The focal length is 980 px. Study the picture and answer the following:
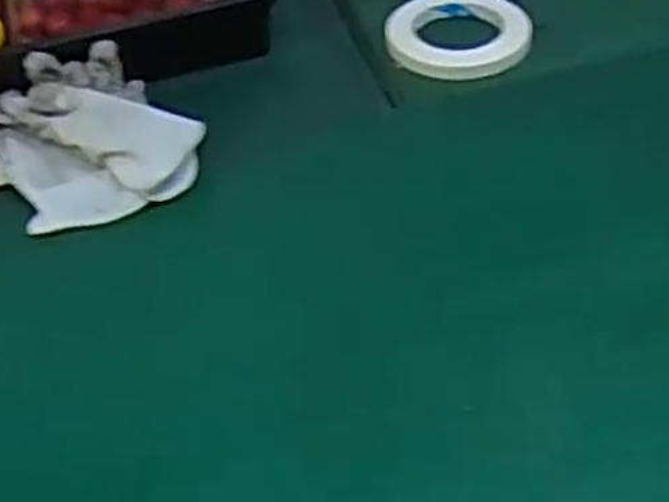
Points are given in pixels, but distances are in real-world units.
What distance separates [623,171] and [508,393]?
153 mm

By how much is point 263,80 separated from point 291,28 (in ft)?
0.25

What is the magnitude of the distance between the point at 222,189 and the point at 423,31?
248mm

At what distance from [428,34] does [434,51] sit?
0.02 m

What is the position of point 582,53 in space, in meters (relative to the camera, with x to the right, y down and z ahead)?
(0.188, -0.150, 0.740)

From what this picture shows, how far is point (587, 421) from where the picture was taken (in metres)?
0.53

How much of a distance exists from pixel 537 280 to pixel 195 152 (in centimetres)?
28.1

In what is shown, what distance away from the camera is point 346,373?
1.892 feet

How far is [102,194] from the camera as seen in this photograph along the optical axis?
710 millimetres

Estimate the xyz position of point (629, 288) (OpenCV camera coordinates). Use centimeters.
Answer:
(16.8, 2.1, 54.9)

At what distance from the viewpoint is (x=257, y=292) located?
24.14 inches

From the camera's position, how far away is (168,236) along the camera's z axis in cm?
66.9

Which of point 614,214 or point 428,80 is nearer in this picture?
point 614,214

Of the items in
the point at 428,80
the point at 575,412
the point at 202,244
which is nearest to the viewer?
the point at 575,412

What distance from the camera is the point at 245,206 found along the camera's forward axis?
677 millimetres

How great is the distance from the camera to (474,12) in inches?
33.34

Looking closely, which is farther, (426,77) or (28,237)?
(426,77)

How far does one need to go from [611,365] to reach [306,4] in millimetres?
485

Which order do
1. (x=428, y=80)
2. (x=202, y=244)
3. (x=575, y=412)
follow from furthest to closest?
(x=428, y=80)
(x=202, y=244)
(x=575, y=412)

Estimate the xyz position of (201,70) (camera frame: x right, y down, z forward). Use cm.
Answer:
(-11.3, -15.3, 83.6)

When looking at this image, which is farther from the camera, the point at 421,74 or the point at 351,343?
the point at 421,74

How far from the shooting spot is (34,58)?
0.77 meters

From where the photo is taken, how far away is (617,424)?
20.75 inches
